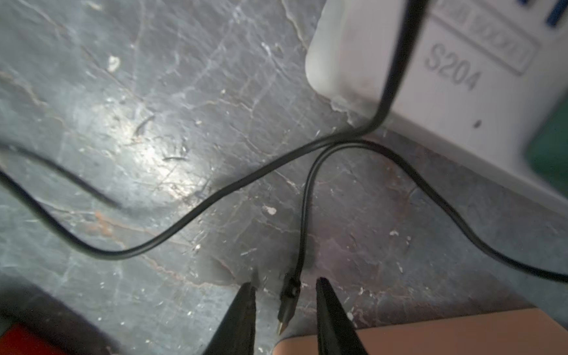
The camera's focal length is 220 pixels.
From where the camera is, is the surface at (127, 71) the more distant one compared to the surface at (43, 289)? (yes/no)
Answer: no
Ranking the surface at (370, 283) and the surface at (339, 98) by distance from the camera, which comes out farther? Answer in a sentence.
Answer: Measured from the camera, the farther of the surface at (370, 283) and the surface at (339, 98) is the surface at (370, 283).
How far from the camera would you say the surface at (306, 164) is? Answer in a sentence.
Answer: The distance between the lens and the surface at (306, 164) is 8.6 centimetres.
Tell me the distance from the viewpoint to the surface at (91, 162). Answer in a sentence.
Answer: The z-distance from the camera to the surface at (91, 162) is 7.8 centimetres.
